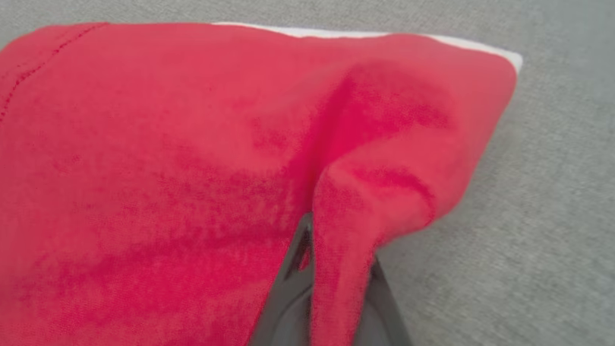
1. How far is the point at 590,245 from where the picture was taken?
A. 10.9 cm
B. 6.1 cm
A.
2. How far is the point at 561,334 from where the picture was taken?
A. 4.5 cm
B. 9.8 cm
B.
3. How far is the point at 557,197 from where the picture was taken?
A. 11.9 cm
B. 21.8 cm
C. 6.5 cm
A.
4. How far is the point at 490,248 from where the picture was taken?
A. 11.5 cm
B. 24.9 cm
A.
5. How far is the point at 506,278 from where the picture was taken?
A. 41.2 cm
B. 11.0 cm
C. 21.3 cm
B.
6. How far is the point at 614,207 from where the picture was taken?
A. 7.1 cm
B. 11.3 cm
B.
